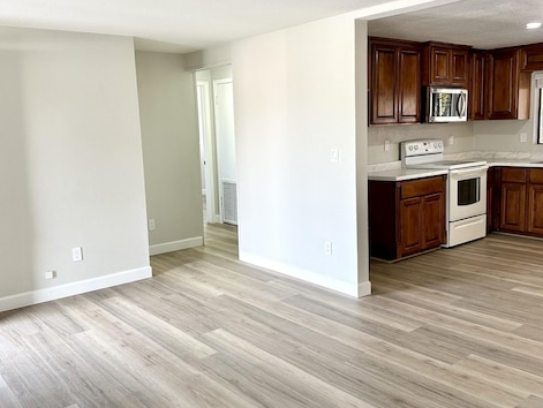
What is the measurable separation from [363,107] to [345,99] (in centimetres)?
17

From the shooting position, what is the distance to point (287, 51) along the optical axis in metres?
4.77

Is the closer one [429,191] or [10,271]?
[10,271]

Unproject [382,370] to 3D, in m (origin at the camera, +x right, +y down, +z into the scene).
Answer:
(0.68, 1.02, 3.14)

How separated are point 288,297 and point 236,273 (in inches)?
37.1

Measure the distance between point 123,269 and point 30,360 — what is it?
169 centimetres

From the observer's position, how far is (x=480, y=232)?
20.9 ft

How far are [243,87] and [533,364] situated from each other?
3.68m

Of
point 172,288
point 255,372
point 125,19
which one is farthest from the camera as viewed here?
point 172,288

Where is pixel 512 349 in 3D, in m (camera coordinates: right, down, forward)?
(1.58, 0.96, 3.39)

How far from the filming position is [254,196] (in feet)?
18.0

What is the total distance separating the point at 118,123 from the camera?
4862 millimetres

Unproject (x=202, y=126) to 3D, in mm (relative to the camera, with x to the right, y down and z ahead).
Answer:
(-1079, -1213, 7829)

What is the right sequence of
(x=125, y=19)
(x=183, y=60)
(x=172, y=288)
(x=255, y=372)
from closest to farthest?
(x=255, y=372)
(x=125, y=19)
(x=172, y=288)
(x=183, y=60)

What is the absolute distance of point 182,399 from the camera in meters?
2.88

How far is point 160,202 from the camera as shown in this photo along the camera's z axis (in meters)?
6.10

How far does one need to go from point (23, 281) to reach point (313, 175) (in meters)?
2.76

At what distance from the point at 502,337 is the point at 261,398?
1819 mm

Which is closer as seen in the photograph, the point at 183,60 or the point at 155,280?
the point at 155,280

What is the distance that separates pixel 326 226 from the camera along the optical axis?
4.65 meters

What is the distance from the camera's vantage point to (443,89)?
19.8ft

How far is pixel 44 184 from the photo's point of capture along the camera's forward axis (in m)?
4.48
